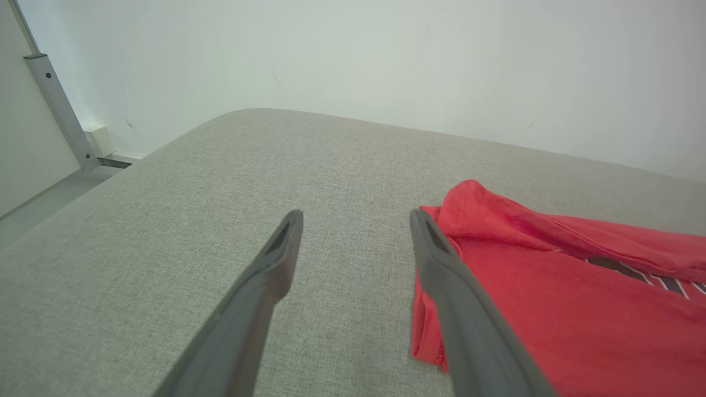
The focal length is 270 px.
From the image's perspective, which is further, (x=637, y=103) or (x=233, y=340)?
(x=637, y=103)

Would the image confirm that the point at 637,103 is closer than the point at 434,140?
No

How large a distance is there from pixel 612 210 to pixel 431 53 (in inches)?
16.88

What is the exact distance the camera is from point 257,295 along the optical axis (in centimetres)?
7.2

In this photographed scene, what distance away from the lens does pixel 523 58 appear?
512 millimetres

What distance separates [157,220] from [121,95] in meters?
0.738

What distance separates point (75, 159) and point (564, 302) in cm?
107.8

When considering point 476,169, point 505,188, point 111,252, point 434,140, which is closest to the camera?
point 111,252

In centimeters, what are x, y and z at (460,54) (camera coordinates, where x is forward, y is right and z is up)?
(52.8, 21.5, 31.5)

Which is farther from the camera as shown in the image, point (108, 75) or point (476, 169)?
point (108, 75)

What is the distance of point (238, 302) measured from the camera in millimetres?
69

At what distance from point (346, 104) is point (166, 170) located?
43.1 centimetres

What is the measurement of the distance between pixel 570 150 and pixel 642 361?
1.909 ft

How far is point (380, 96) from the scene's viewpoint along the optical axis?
0.599 metres

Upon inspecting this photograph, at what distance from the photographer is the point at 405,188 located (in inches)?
11.08

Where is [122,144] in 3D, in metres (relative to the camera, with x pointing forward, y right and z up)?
(0.797, -0.722, 0.203)

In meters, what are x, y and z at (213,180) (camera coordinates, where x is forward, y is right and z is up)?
(0.277, -0.148, 0.032)

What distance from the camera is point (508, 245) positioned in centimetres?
21.8

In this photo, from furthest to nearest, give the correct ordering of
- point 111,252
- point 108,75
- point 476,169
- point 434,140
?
point 108,75
point 434,140
point 476,169
point 111,252

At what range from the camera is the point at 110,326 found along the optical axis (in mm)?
162

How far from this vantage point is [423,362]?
0.525ft

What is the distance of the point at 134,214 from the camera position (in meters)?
0.236

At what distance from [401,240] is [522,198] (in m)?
0.159
